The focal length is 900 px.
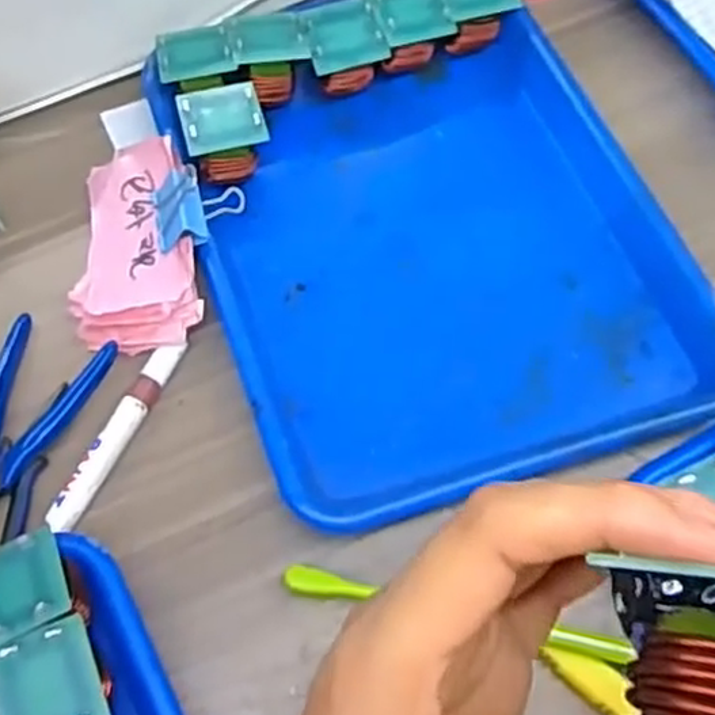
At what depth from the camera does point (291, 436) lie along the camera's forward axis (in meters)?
0.470

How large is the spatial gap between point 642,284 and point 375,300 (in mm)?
146

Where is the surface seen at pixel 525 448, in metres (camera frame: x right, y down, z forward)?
(0.081, 0.044, 0.472)

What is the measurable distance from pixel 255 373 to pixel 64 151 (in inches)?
8.33

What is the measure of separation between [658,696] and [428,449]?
0.310 meters

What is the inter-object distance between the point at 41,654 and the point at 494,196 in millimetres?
362

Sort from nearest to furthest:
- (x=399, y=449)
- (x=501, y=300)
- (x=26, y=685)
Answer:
(x=26, y=685) → (x=399, y=449) → (x=501, y=300)

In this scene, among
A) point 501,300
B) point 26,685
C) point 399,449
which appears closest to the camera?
point 26,685

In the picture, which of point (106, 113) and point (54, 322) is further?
point (106, 113)

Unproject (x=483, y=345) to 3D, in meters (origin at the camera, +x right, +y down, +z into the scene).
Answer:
(0.068, -0.008, 0.514)

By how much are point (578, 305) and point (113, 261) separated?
0.263 m

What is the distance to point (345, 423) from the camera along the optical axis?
1.577 ft

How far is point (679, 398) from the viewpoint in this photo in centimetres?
48.5

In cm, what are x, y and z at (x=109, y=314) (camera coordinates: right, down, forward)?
(-13.7, -2.4, 48.1)

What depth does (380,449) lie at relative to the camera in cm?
47.3

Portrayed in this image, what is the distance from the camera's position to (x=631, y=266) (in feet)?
1.743

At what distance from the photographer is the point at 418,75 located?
0.586 m

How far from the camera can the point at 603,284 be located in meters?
0.529

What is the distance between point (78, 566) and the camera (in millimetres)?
415

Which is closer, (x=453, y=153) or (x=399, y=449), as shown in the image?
(x=399, y=449)

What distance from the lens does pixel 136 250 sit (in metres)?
0.502

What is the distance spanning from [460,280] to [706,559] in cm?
37.9
